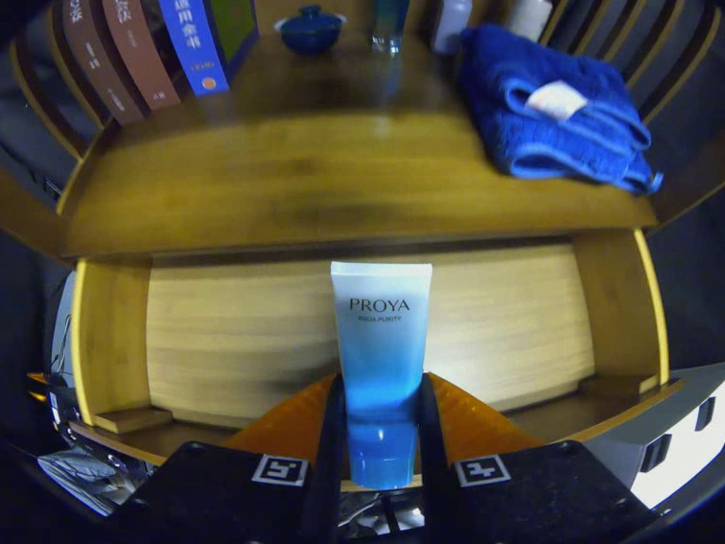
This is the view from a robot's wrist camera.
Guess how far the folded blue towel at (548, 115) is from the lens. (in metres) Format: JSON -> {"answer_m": 0.16}
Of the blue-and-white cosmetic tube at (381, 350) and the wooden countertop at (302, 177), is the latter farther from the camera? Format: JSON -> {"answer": true}
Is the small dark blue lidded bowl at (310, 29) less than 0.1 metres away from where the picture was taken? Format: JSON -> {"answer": false}
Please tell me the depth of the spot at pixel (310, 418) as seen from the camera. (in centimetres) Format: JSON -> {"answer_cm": 10}
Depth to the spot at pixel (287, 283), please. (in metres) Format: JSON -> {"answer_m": 0.30}
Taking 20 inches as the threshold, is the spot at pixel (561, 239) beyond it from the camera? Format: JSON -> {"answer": false}
